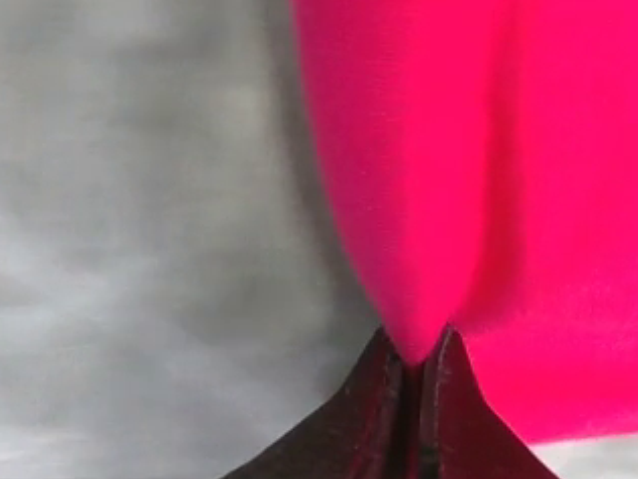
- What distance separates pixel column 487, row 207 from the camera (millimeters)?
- 135 mm
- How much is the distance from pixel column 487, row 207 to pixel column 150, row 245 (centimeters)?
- 5.7 cm
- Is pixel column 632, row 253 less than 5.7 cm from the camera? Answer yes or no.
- No
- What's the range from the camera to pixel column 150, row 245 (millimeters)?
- 137 mm
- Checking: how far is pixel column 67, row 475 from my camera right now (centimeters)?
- 15.7 cm
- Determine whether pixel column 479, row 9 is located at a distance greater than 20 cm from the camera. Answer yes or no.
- No
